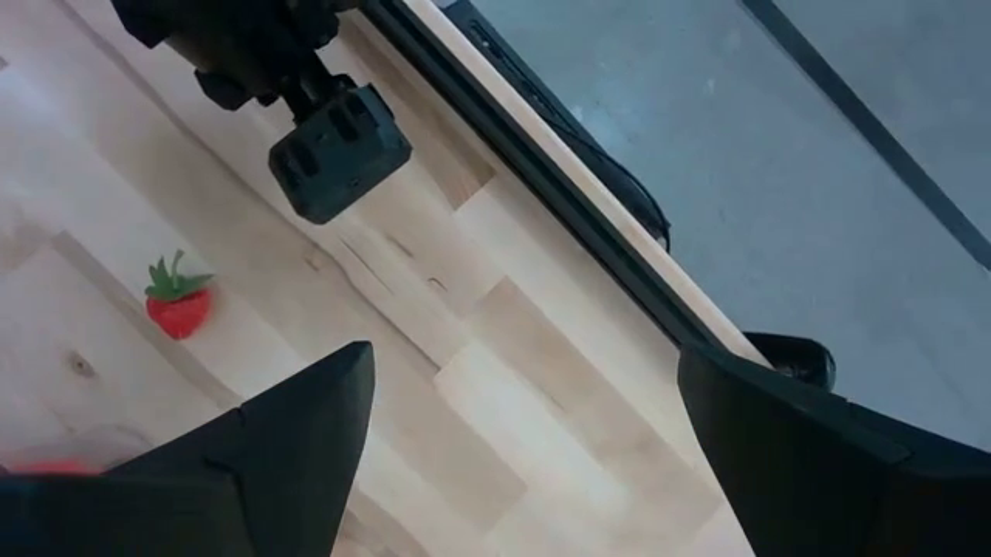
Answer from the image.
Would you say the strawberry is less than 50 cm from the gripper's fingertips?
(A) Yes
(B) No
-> (A) Yes
